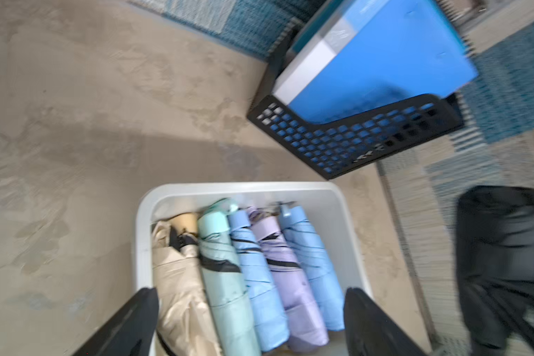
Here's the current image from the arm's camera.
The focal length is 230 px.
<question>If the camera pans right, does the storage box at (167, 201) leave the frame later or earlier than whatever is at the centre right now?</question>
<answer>earlier</answer>
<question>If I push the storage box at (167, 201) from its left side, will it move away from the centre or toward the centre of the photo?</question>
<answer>toward the centre</answer>
